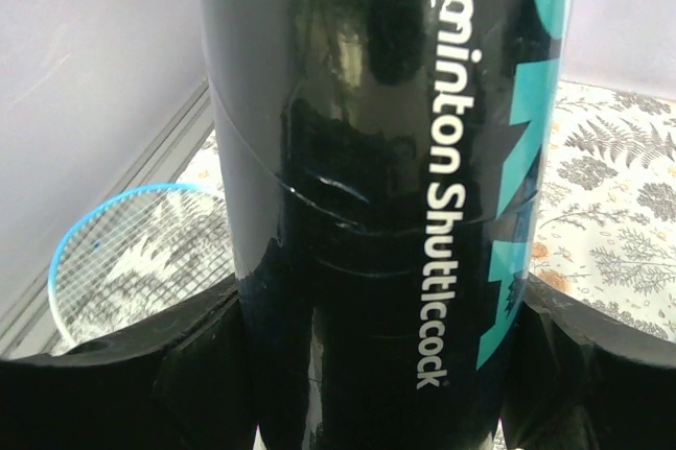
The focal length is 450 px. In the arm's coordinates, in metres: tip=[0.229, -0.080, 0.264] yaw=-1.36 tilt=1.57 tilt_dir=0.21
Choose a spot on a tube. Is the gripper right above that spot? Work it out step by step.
Tube: pixel (383, 51)
Where the gripper would land: (370, 443)
Gap right in the image ≈ -0.006 m, after correcting for the viewing angle (in raw pixels, the point is right of the landing spot)
Gap up in the image ≈ -0.031 m, after correcting for the viewing angle (in raw pixels, the point is above the landing spot)
Image right, in the arm's axes = (cos(yaw), sin(yaw)) = (cos(-1.36), sin(-1.36)) = (0.209, -0.978)
Image up, in the arm's axes = (-sin(yaw), cos(yaw)) = (0.978, 0.209)
Move = gap right · image right + gap up · image up = -0.006 · (0.209, -0.978) + (-0.031) · (0.978, 0.209) = (-0.032, -0.001) m
Goal = tip + move = (0.229, -0.080) + (-0.032, -0.001) = (0.197, -0.081) m
Length of the move = √((-0.032)² + (-0.001)²) = 0.032 m
Lined up (within 0.02 m)? 0.032 ≥ 0.02, so no
